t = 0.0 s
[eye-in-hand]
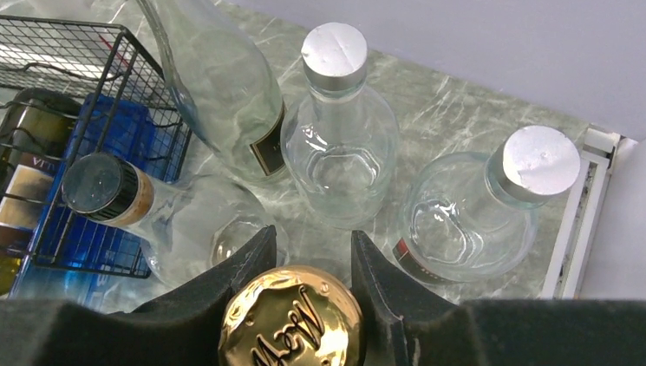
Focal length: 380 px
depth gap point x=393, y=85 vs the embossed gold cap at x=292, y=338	366 millimetres
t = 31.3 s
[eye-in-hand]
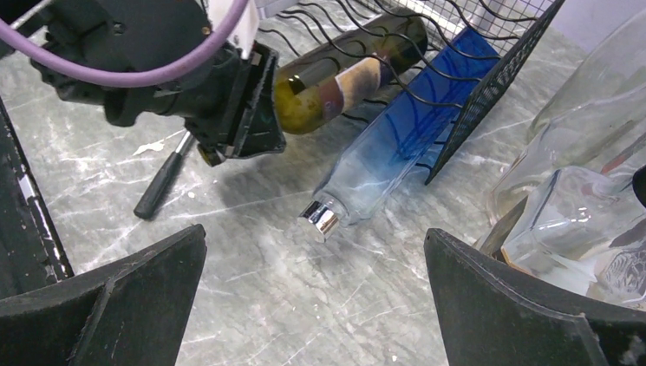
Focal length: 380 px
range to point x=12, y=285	359 millimetres
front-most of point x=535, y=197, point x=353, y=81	point x=535, y=197
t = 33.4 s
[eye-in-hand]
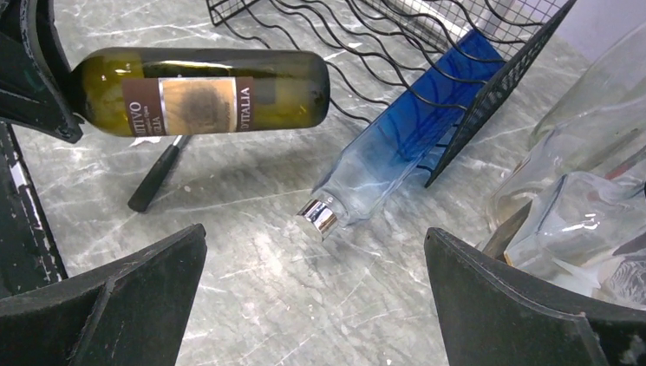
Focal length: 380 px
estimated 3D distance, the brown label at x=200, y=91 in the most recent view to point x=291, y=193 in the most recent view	149 millimetres
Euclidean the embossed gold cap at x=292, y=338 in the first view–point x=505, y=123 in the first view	415 millimetres
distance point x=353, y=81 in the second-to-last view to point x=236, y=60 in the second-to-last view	145 millimetres
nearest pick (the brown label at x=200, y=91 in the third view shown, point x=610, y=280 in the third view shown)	point x=610, y=280 in the third view shown
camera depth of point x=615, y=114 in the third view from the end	393 millimetres
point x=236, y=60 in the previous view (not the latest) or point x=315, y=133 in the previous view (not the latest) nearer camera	point x=236, y=60 in the previous view (not the latest)
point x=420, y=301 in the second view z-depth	367 millimetres
